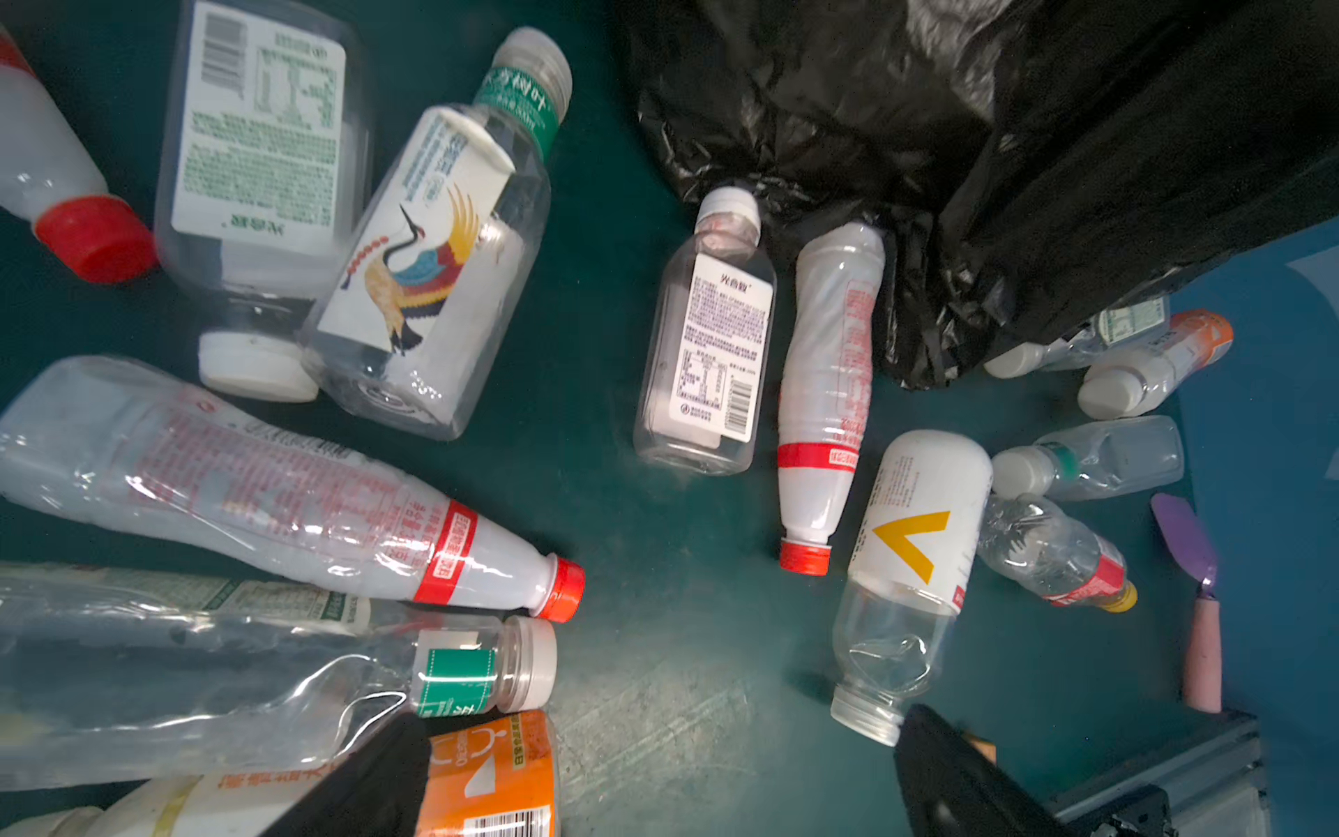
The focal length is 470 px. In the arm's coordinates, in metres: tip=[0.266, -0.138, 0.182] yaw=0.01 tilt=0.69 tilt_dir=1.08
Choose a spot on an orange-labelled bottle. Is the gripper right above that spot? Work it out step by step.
Orange-labelled bottle: pixel (492, 783)
Where the gripper would land: (546, 601)
Error right in the picture: about -0.024 m
Error up in the picture: about -0.063 m
Picture right, in the arm's axes = (cos(yaw), sin(yaw)) = (cos(0.01), sin(0.01)) = (1.000, 0.010)
Picture up, in the arm's axes = (-sin(yaw), cos(yaw)) = (-0.010, 1.000)
Move = error right * picture right + error up * picture up = -0.024 * (1.000, 0.010) + (-0.063) * (-0.010, 1.000) = (-0.023, -0.063) m
New position = tip + move = (0.266, -0.138) + (-0.023, -0.063) = (0.243, -0.201) m
Distance to move = sqrt((-0.023)^2 + (-0.063)^2) = 0.067 m
Lined up (within 0.02 m)? 0.067 >= 0.02, so no
